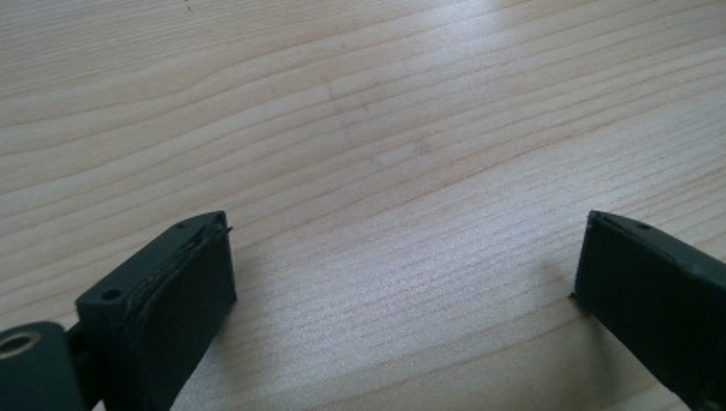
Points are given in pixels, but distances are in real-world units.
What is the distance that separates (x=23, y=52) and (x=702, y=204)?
23.8 centimetres

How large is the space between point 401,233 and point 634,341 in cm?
5.7

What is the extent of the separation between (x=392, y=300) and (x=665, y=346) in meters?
0.055

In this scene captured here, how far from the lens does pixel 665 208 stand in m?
0.107

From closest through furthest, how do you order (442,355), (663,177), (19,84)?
(442,355) < (663,177) < (19,84)

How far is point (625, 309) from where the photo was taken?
7.2 centimetres

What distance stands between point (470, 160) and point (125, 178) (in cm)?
10.7

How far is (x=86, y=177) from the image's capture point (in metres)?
0.115

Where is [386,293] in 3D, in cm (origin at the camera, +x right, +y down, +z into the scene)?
(0.7, 2.3, 9.8)

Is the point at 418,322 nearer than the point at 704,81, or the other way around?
the point at 418,322

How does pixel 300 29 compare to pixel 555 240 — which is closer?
pixel 555 240

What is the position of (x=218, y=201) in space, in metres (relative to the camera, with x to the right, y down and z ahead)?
(-0.043, -0.001, 0.110)

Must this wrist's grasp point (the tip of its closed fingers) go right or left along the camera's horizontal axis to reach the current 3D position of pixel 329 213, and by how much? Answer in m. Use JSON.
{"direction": "left", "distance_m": 0.020}

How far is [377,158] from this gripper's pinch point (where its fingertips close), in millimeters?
22

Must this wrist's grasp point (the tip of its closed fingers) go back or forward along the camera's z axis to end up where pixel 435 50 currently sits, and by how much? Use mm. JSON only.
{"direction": "forward", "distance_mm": 25}

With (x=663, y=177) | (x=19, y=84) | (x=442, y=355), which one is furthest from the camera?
(x=19, y=84)

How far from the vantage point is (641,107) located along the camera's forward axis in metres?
0.124

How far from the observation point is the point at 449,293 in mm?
97

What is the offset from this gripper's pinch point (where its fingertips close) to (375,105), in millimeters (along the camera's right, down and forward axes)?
(-6, -40, 14)

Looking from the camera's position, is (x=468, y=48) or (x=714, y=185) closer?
(x=714, y=185)

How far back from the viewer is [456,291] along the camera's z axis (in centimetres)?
9.7

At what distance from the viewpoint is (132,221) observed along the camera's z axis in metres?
0.108

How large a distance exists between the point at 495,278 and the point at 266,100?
93 millimetres

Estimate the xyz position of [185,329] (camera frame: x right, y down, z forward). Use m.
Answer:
(-0.033, 0.023, 0.068)

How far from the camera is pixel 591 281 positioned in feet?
0.266

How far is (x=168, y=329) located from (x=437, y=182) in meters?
0.080

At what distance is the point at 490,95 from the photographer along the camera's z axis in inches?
5.02
